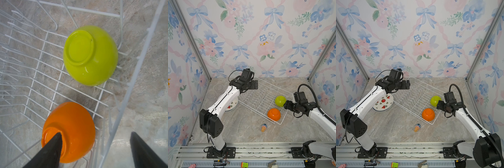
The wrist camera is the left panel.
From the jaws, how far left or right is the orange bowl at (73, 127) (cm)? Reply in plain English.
For the fingers to line up with the orange bowl at (73, 127), the hand should shift 3.8 cm to the left.

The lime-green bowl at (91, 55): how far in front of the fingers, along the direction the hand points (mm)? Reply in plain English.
Measured along the approach axis, the fingertips are short of the lime-green bowl at (91, 55) by 83 mm.

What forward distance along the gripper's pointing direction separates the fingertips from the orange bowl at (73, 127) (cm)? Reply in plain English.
Only counting the approach direction, the orange bowl at (73, 127) is forward of the fingertip plane by 5.6 cm.

